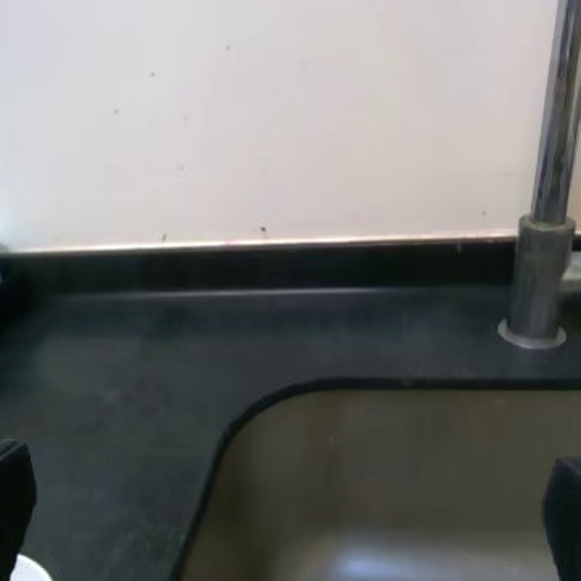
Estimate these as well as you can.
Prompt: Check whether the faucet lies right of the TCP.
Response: yes

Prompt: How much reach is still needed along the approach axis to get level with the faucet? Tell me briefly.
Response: 263 millimetres along the approach axis.

